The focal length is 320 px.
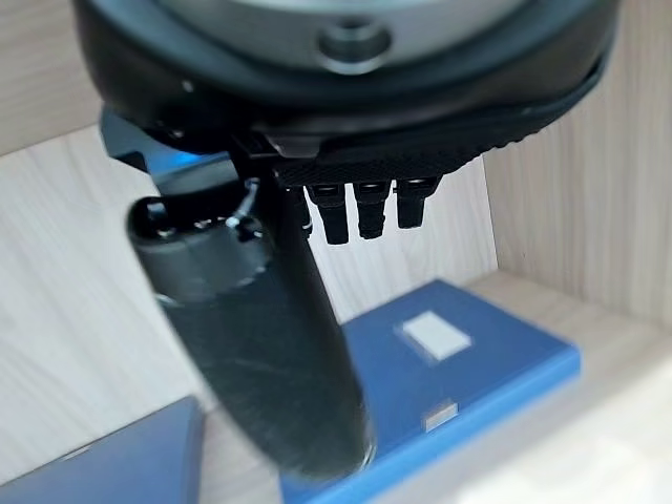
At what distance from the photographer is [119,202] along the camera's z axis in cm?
30.1

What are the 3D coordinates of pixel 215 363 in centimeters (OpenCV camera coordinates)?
(-2.3, 1.9, 6.0)

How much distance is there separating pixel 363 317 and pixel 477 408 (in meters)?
0.182

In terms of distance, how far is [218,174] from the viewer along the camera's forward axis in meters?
0.057

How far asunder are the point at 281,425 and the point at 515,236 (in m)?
0.418

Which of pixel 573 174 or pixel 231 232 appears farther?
pixel 573 174

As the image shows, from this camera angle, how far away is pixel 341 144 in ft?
0.199

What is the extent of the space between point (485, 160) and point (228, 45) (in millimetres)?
410

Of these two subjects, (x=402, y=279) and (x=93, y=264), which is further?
(x=402, y=279)

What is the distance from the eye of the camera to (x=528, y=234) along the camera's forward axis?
0.383 meters

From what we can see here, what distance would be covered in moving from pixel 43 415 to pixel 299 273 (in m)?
0.422

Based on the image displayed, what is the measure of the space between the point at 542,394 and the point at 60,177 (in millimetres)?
457

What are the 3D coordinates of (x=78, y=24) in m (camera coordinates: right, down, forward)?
(-0.038, -0.035, 0.045)

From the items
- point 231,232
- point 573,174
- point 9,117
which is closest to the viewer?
point 231,232

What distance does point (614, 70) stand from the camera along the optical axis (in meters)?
0.232

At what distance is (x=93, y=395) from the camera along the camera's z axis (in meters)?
0.334

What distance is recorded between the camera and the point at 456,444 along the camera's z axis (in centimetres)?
24.7

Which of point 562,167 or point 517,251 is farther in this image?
point 517,251

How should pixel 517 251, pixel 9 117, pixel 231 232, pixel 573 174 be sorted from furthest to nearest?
pixel 517 251
pixel 573 174
pixel 9 117
pixel 231 232

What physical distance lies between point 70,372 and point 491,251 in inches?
20.75

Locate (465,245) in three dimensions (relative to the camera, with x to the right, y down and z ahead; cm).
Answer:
(17.6, -2.4, 43.0)

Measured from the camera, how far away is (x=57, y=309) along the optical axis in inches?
12.04

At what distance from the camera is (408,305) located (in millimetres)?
409
